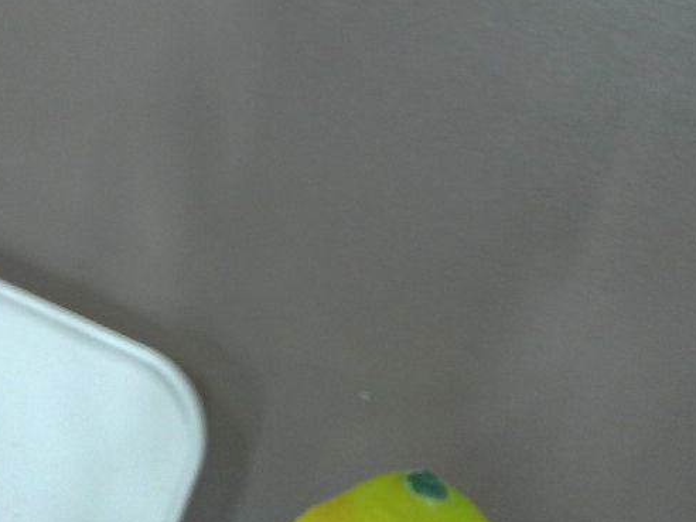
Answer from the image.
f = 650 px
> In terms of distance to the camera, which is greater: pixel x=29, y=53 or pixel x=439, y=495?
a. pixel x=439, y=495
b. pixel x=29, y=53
b
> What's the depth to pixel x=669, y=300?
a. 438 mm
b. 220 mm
b
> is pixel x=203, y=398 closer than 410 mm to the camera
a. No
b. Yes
b
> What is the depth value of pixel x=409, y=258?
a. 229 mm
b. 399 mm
a
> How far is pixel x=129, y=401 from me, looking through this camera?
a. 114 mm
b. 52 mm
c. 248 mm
c
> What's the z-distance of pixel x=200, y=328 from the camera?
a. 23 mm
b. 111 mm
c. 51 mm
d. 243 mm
d
